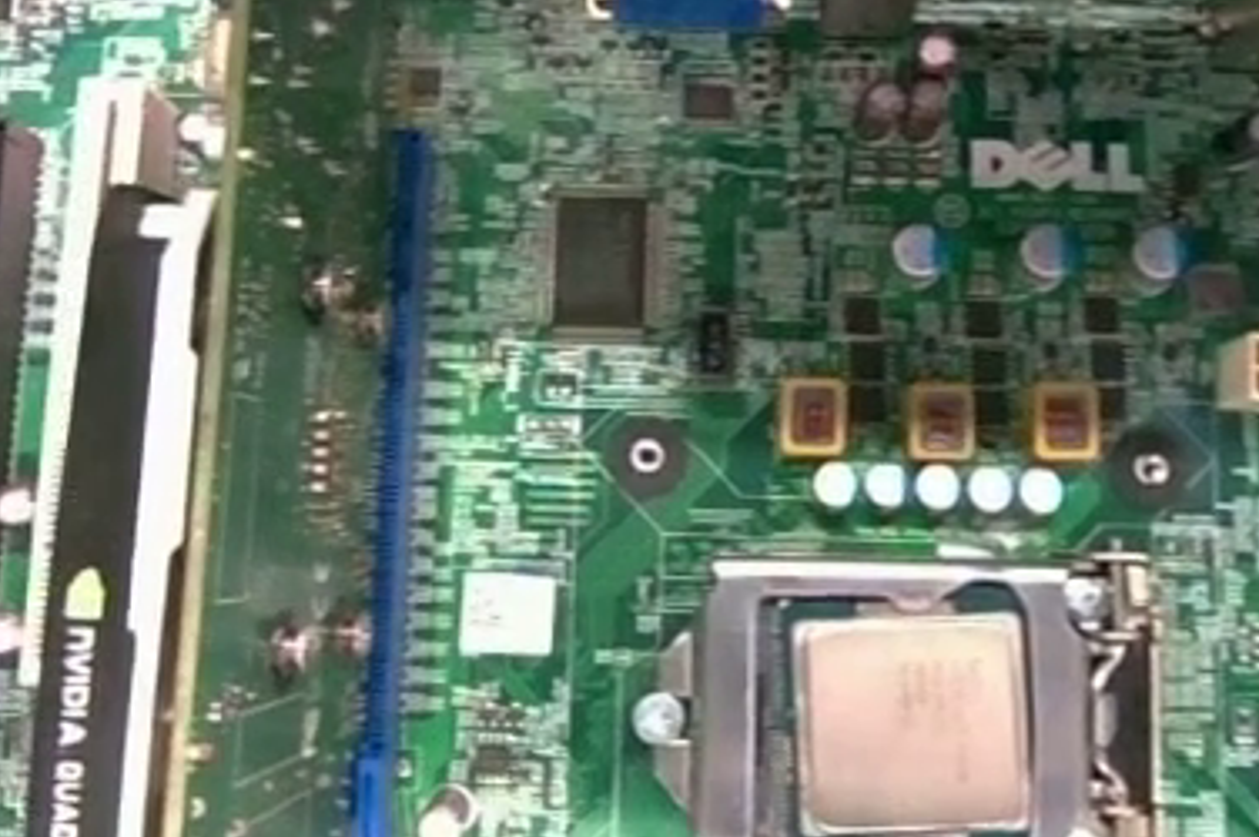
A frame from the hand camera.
A gripper closing on the small square silver-topped cpu needs an opening of about 3.2 centimeters.
The image puts the small square silver-topped cpu at a depth of 18.8 centimeters.
